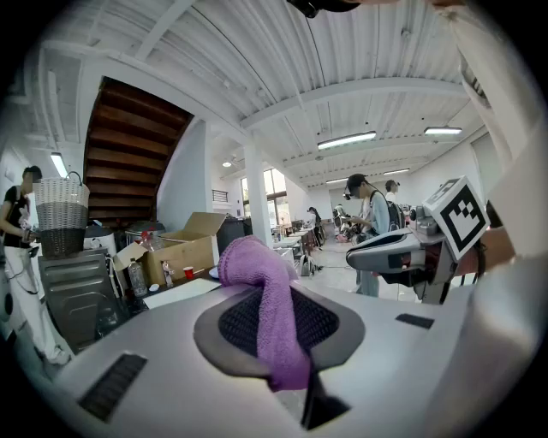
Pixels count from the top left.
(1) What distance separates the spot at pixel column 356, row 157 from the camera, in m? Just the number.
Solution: 3.446
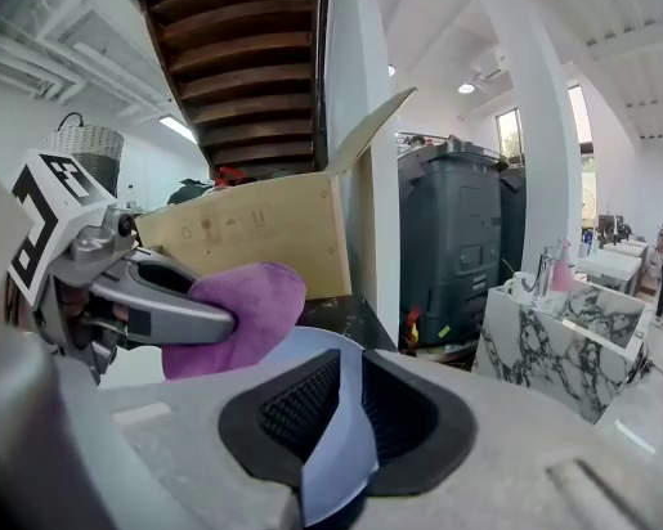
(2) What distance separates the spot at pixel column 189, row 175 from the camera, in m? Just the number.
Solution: 2.459
